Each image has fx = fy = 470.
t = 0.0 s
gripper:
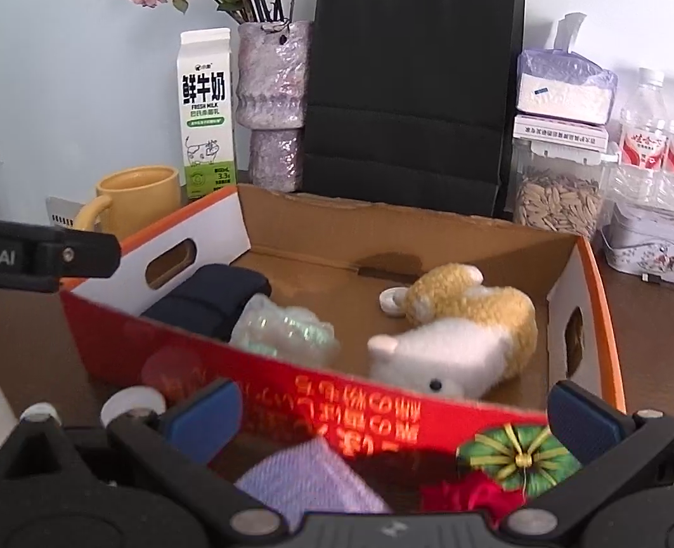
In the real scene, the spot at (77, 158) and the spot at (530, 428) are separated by 119.9 cm, point to point.
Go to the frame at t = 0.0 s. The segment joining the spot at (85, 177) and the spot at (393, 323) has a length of 100.7 cm.
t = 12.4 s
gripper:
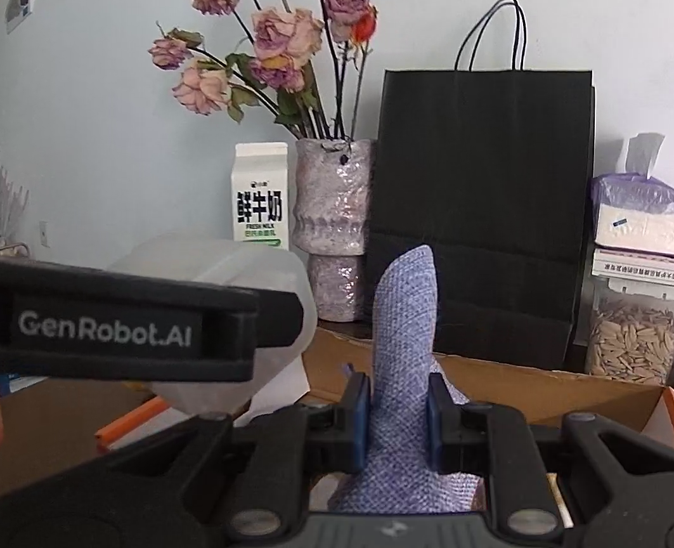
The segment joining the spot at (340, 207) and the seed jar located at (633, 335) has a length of 37.3 cm.
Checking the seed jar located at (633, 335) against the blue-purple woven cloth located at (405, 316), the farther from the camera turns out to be the seed jar.
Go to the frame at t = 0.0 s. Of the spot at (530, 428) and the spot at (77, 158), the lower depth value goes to the spot at (530, 428).
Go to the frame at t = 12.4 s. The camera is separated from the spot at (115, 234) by 111.8 cm.
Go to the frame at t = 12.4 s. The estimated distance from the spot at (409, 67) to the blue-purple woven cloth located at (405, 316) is 55.7 cm.
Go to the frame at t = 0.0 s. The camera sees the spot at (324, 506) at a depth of 17.0 cm.
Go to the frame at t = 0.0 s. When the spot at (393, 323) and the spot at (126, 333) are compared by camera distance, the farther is the spot at (393, 323).
